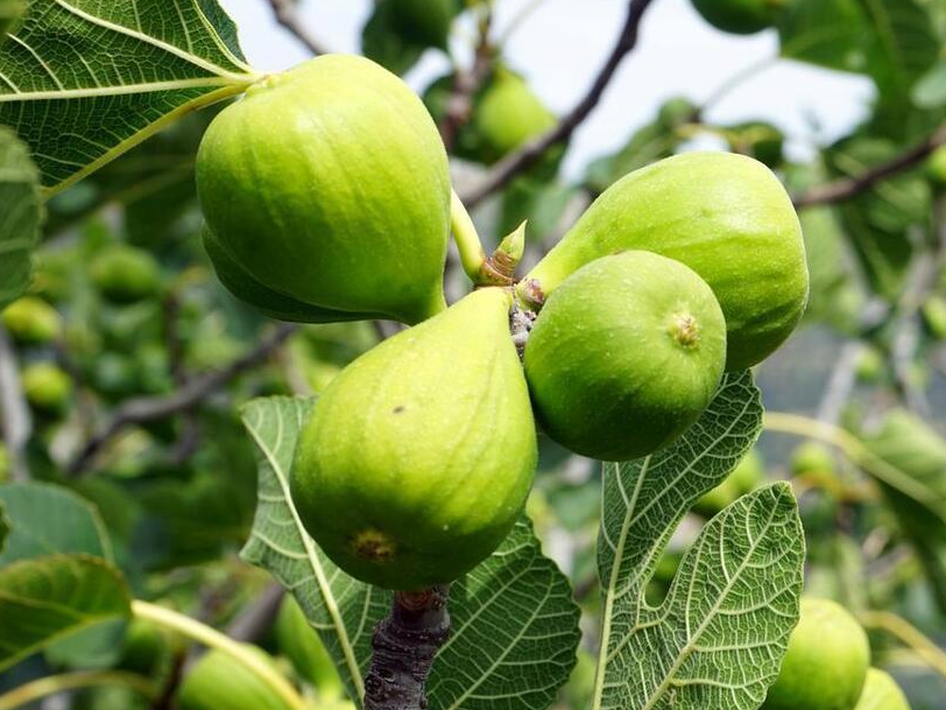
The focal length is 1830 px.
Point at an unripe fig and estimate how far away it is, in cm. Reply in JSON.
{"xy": [421, 450], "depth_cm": 28.9}
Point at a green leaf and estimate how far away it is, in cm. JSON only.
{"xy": [690, 632], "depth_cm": 35.0}
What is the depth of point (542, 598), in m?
0.371
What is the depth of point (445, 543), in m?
0.296
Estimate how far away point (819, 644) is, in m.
0.412
